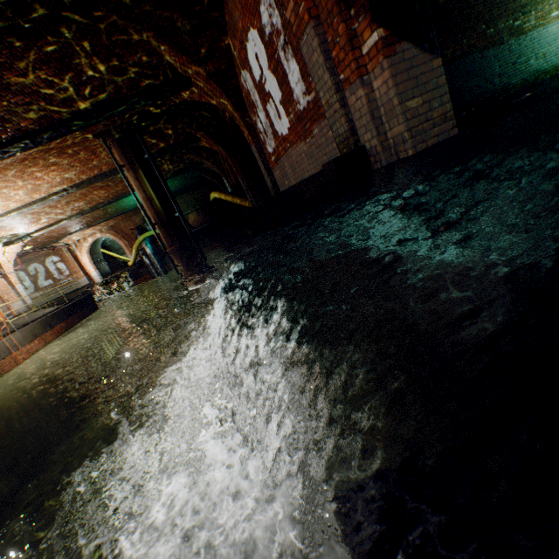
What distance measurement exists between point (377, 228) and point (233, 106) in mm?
6961

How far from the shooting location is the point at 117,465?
945 centimetres

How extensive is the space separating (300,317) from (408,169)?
85.4 inches

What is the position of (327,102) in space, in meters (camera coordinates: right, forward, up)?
(0.64, 3.79, 2.40)

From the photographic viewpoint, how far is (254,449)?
7387 mm

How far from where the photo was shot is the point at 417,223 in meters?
2.47

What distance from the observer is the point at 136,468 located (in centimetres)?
889

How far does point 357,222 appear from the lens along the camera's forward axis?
3018 millimetres

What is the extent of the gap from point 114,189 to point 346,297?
56.3 ft

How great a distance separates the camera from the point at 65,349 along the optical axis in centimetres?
1466

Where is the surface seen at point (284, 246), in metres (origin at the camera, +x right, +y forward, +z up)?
(0.05, 3.11, 0.36)

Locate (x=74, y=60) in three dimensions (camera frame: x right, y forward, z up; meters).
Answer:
(-4.20, 5.73, 4.49)

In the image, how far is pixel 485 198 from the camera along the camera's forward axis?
2551mm

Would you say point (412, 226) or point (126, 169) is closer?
point (412, 226)

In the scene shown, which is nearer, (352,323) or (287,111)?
(352,323)

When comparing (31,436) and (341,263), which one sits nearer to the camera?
(341,263)

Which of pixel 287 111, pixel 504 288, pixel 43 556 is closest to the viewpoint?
pixel 504 288

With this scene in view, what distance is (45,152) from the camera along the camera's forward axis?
28.7ft

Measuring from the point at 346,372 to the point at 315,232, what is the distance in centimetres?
188

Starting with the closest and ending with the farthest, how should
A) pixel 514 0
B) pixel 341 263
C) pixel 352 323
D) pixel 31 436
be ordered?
1. pixel 352 323
2. pixel 341 263
3. pixel 514 0
4. pixel 31 436

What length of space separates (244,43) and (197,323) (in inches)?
725

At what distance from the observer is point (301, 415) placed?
2455 mm

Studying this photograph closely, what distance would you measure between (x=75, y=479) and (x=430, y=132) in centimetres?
1358
